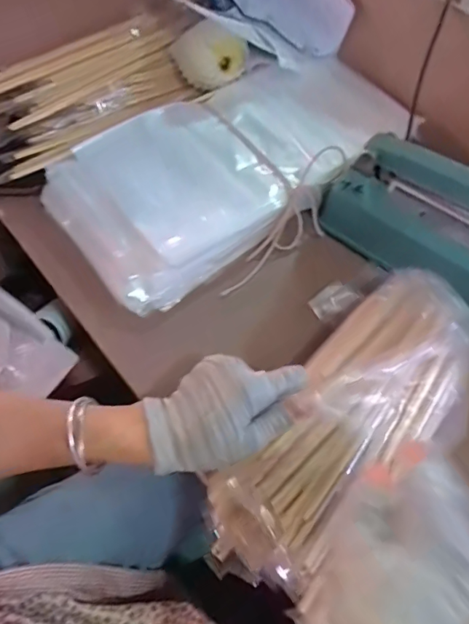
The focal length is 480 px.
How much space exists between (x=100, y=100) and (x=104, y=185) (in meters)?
0.167

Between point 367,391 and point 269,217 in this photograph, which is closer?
point 367,391

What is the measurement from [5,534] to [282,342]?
1.086 ft

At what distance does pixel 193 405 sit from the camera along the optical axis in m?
0.351

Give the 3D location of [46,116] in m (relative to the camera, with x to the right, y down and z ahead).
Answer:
(-0.234, -0.243, 0.597)

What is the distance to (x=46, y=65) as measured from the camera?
0.626 m

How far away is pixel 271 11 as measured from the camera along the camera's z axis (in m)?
0.708

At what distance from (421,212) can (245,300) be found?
0.205 metres

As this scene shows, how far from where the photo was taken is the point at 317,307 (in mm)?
504

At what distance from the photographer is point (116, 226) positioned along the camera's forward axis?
0.508 meters

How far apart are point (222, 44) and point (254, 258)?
0.296m

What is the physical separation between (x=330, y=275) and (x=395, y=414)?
0.639ft

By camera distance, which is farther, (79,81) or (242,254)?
(79,81)

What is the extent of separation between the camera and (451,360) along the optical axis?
413 millimetres

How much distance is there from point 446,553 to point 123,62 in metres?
0.667

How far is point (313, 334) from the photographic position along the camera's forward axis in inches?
19.46

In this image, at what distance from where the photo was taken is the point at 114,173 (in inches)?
20.74

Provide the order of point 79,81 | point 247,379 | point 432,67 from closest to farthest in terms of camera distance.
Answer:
point 247,379, point 432,67, point 79,81

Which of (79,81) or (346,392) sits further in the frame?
(79,81)

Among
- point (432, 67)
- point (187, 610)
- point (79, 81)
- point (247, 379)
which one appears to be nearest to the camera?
point (247, 379)

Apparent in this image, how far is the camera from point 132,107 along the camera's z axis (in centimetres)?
64.4

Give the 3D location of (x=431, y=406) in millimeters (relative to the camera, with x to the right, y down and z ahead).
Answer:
(164, 79, 399)

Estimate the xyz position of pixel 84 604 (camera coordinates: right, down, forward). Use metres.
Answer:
(-0.132, 0.257, 0.421)
